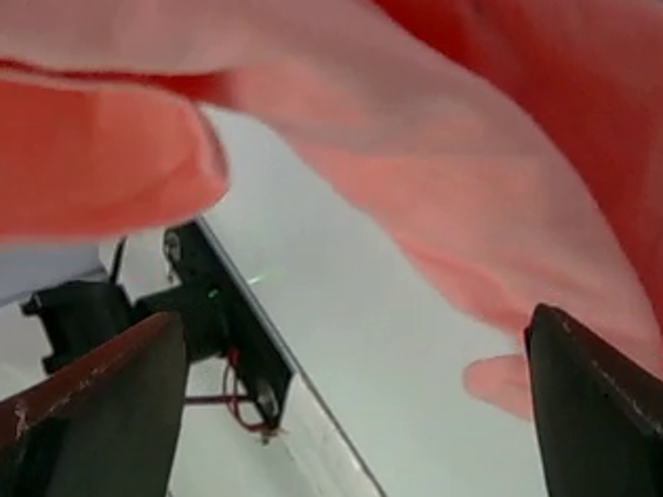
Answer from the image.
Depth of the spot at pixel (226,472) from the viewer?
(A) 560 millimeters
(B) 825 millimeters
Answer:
B
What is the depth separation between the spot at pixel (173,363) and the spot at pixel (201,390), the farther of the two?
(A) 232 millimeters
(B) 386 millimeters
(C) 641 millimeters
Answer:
C
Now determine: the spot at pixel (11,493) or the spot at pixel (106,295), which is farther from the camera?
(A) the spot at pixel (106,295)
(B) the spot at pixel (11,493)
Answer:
A
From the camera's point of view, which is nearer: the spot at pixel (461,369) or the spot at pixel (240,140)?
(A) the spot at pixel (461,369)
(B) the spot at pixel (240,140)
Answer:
A
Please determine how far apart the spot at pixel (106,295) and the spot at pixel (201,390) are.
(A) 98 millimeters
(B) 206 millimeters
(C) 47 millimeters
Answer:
B
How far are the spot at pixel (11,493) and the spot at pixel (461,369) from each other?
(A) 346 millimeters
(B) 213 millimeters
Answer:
A
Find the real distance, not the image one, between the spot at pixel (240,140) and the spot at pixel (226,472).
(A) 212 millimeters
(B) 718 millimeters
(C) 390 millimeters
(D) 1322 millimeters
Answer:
C
